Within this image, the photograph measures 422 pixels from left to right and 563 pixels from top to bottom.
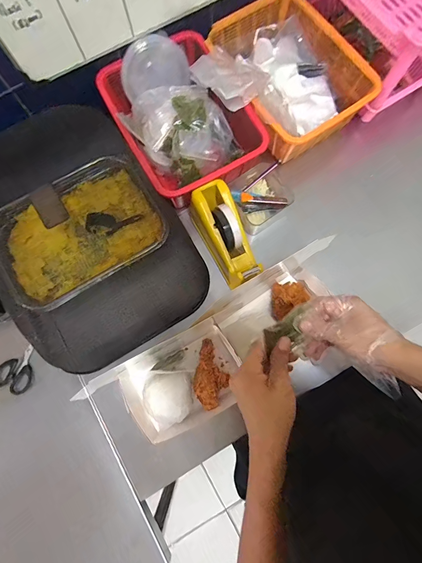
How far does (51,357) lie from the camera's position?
20.78 inches

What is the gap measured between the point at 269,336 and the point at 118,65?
1.841 feet

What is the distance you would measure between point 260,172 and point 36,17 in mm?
424

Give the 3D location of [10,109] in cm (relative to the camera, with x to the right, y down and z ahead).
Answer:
(-34.4, -29.5, 52.1)

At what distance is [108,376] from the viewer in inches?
19.24

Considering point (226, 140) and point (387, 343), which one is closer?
point (387, 343)

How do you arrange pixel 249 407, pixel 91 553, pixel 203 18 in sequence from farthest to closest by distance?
pixel 203 18 > pixel 91 553 > pixel 249 407

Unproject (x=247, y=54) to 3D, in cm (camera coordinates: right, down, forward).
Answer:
(7.8, -48.8, 65.4)

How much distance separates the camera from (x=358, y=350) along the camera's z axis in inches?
14.26

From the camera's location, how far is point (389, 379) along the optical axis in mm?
397

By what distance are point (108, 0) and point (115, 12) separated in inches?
0.84

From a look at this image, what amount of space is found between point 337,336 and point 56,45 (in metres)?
0.611

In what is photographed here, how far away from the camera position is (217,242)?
1.768 feet

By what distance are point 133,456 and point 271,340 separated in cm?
36.3

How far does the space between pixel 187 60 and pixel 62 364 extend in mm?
628

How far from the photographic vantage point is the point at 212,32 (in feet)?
1.892

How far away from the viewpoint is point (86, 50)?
51.7 cm

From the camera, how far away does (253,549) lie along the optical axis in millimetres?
320

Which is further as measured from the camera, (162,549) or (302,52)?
(302,52)

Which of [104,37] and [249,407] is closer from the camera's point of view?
[249,407]

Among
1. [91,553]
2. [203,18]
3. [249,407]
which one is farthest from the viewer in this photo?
[203,18]

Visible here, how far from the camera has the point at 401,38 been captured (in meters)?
0.502

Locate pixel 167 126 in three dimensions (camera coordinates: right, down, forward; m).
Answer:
(-0.079, -0.280, 0.549)
